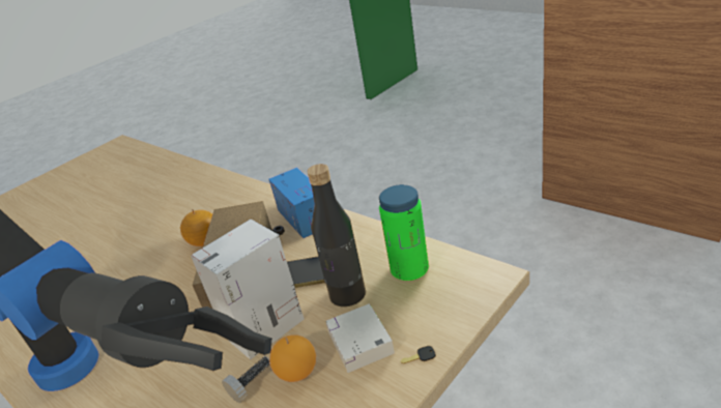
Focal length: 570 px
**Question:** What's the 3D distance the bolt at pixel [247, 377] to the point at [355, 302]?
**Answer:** 8 inches

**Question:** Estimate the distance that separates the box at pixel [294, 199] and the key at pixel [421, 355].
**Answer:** 15 inches

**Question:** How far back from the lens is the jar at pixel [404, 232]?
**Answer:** 34 inches

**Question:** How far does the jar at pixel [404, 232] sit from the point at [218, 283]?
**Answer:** 11 inches

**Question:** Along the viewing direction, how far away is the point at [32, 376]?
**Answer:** 33 inches

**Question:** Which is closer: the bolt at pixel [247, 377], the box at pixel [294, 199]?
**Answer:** the bolt

